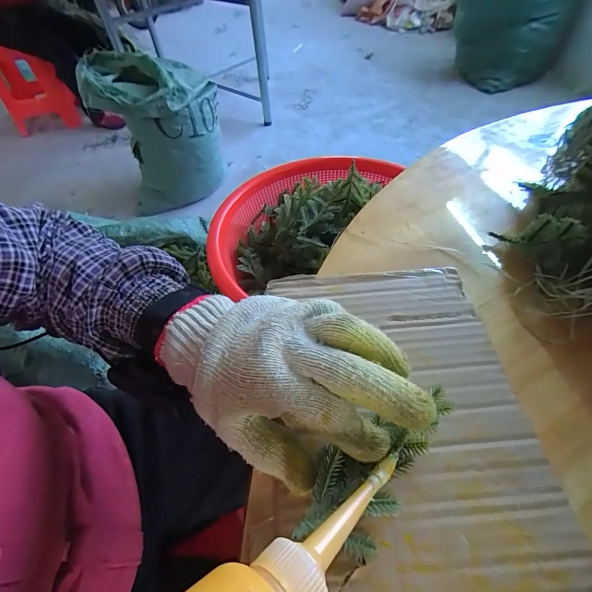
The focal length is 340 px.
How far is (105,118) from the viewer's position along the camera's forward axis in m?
1.933

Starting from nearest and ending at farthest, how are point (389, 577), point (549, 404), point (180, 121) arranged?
point (389, 577) → point (549, 404) → point (180, 121)

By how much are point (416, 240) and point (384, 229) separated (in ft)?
0.110

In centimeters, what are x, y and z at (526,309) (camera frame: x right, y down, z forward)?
(19.0, 1.1, 28.0)

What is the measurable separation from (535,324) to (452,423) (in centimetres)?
11.9

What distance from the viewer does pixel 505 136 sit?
48.3 cm

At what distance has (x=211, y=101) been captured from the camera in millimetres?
1302

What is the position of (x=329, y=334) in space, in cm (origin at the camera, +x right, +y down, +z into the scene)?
(2.0, 2.3, 20.3)

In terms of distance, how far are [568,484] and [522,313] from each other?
0.126 metres

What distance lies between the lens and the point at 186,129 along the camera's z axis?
129.1 centimetres

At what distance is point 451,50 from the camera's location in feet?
7.259

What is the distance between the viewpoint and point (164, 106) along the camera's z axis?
46.59 inches

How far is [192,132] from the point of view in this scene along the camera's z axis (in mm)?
1303

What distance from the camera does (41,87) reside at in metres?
1.952

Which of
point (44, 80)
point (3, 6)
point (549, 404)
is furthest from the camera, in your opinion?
point (44, 80)

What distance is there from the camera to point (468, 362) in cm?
25.5

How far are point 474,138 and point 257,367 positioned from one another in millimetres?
476

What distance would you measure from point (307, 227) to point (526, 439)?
0.404 m

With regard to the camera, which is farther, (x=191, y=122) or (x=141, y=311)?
(x=191, y=122)

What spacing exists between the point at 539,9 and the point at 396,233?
216.9 centimetres

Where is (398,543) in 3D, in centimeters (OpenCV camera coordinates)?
(5.7, 13.7, 18.9)

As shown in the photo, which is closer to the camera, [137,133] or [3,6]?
[137,133]
